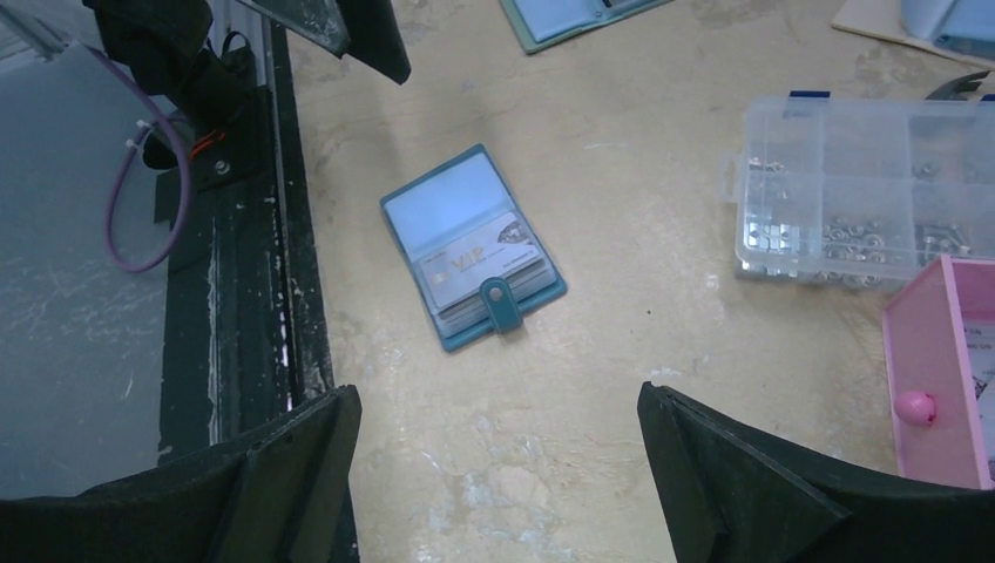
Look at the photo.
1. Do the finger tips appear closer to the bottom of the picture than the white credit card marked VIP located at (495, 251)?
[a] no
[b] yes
b
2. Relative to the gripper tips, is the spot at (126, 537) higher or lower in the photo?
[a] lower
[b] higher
a
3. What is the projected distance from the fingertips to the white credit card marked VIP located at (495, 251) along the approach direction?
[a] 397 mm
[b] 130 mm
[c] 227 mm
c
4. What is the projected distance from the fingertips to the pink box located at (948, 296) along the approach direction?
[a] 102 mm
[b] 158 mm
a
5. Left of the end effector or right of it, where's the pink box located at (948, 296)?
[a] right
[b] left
a
